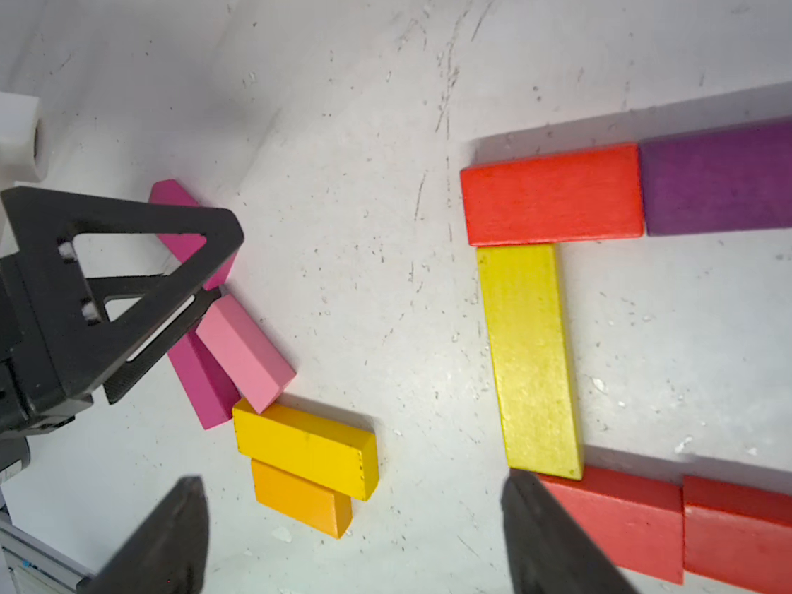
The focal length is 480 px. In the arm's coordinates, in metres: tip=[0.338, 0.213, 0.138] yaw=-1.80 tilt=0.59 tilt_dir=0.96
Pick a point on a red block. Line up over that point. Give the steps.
Red block: pixel (552, 194)
Spot straight below the gripper: (503, 306)
Offset right in the picture ≈ 0.014 m
Offset up in the picture ≈ 0.043 m
Picture right, in the arm's axes = (cos(yaw), sin(yaw)) = (cos(-1.80), sin(-1.80)) = (-0.227, -0.974)
Picture up, in the arm's axes = (-sin(yaw), cos(yaw)) = (0.974, -0.227)
Move = offset right * picture right + offset up * picture up = 0.014 * (-0.227, -0.974) + 0.043 * (0.974, -0.227) = (0.039, -0.023) m
Goal = tip + move = (0.338, 0.213) + (0.039, -0.023) = (0.377, 0.190) m
Length of the move = sqrt(0.039^2 + (-0.023)^2) = 0.045 m
Lined up before the move (within 0.02 m)? 0.045 >= 0.02, so no
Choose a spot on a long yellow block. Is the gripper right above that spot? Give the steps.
Long yellow block: pixel (532, 361)
Spot straight below the gripper: (503, 306)
Offset right in the picture ≈ 0.013 m
Offset up in the picture ≈ -0.019 m
Picture right, in the arm's axes = (cos(yaw), sin(yaw)) = (cos(-1.80), sin(-1.80)) = (-0.227, -0.974)
Picture up, in the arm's axes = (-sin(yaw), cos(yaw)) = (0.974, -0.227)
Move = offset right * picture right + offset up * picture up = 0.013 * (-0.227, -0.974) + (-0.019) * (0.974, -0.227) = (-0.021, -0.008) m
Goal = tip + move = (0.338, 0.213) + (-0.021, -0.008) = (0.317, 0.205) m
Length of the move = sqrt((-0.021)^2 + (-0.008)^2) = 0.022 m
Lined up (within 0.02 m)? 0.022 >= 0.02, so no
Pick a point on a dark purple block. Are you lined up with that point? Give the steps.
Dark purple block: pixel (774, 171)
Spot straight below the gripper: (503, 306)
Offset right in the picture ≈ 0.071 m
Offset up in the picture ≈ 0.055 m
Picture right, in the arm's axes = (cos(yaw), sin(yaw)) = (cos(-1.80), sin(-1.80)) = (-0.227, -0.974)
Picture up, in the arm's axes = (-sin(yaw), cos(yaw)) = (0.974, -0.227)
Move = offset right * picture right + offset up * picture up = 0.071 * (-0.227, -0.974) + 0.055 * (0.974, -0.227) = (0.037, -0.082) m
Goal = tip + move = (0.338, 0.213) + (0.037, -0.082) = (0.375, 0.131) m
Length of the move = sqrt(0.037^2 + (-0.082)^2) = 0.090 m
Lined up (within 0.02 m)? 0.090 >= 0.02, so no
